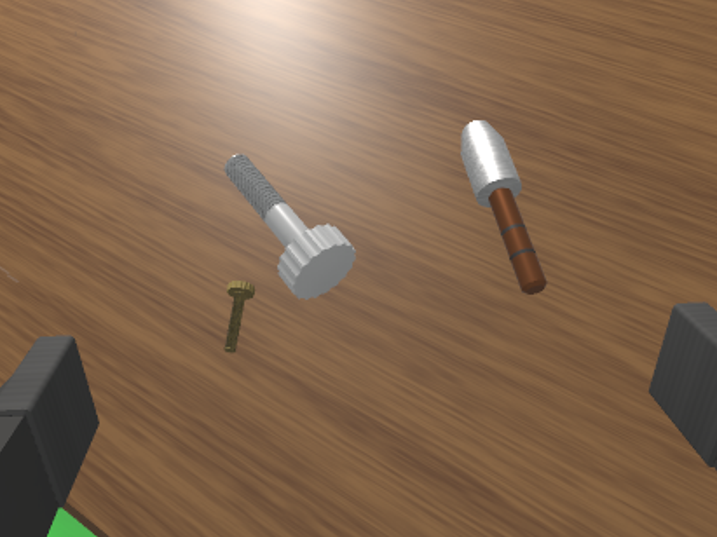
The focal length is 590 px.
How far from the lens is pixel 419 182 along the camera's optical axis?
171 mm

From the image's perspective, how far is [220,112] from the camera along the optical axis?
0.635ft

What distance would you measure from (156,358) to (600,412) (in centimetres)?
10.9

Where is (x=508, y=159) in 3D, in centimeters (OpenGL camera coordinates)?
(4.0, 2.9, -15.9)

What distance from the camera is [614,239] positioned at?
0.156 metres

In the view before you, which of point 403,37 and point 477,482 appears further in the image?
point 403,37

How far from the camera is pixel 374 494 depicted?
5.11 inches

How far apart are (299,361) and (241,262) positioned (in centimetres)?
3.5

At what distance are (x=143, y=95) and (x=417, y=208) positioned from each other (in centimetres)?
10.5

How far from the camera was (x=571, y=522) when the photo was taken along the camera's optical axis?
0.124 metres

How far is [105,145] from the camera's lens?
0.191m

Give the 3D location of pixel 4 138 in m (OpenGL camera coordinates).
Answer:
(-0.120, 0.044, -0.197)

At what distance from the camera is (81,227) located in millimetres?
175

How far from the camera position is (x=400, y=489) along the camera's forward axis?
0.426 feet

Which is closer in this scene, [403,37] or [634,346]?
[634,346]

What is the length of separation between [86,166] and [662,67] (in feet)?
0.595
